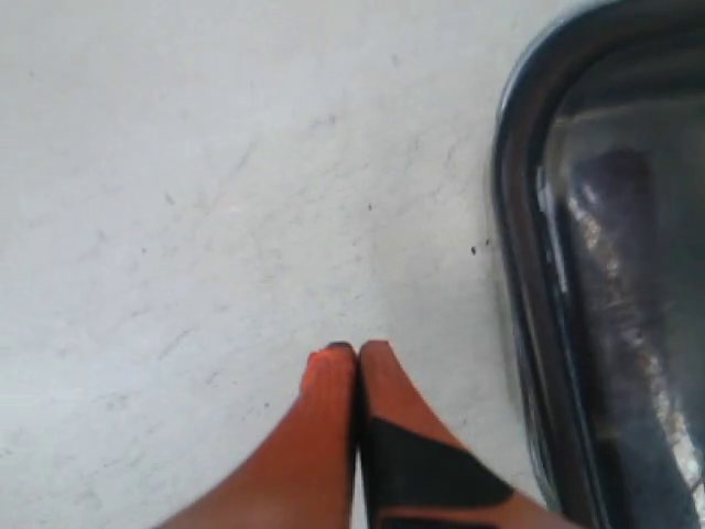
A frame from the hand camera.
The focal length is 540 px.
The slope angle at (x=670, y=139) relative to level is 1 degree.
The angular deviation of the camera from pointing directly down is 1 degree.
